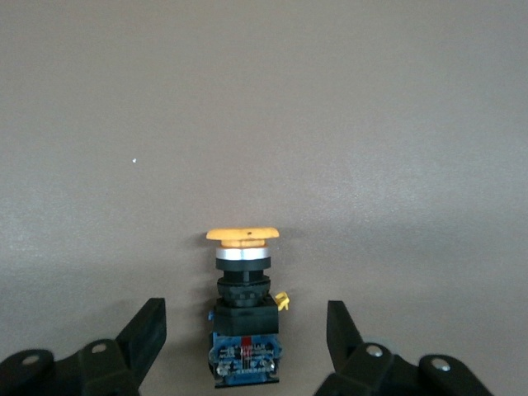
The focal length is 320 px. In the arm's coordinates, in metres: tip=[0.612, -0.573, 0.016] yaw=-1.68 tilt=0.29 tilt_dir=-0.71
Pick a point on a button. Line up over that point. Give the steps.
Button: pixel (243, 309)
Where the gripper would land: (246, 322)
Offset right in the picture ≈ -0.002 m
Offset up in the picture ≈ 0.008 m
Picture right, in the arm's axes = (cos(yaw), sin(yaw)) = (cos(-1.68), sin(-1.68)) = (-0.109, -0.994)
Picture up, in the arm's axes = (-sin(yaw), cos(yaw)) = (0.994, -0.109)
Move = offset right × picture right + offset up × picture up = -0.002 × (-0.109, -0.994) + 0.008 × (0.994, -0.109) = (0.008, 0.001) m
Goal = tip + move = (0.612, -0.573) + (0.008, 0.001) = (0.620, -0.572) m
Length of the move = √(0.008² + 0.001²) = 0.008 m
Lined up before moving (within 0.02 m)? 0.008 < 0.02, so yes
